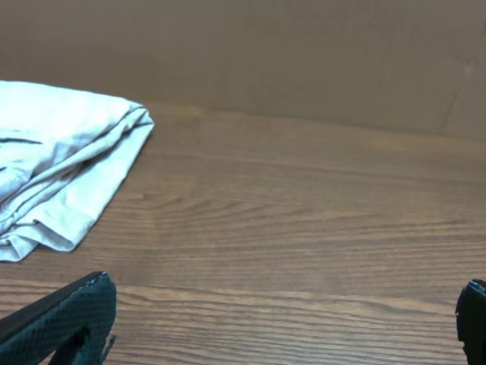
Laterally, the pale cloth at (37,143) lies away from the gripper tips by 24.9cm left.
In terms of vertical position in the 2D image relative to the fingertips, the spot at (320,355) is further down.
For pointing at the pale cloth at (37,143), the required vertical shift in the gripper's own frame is down.
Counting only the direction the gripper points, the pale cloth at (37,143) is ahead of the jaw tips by 25.4cm.
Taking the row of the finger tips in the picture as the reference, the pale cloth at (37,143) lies above it.
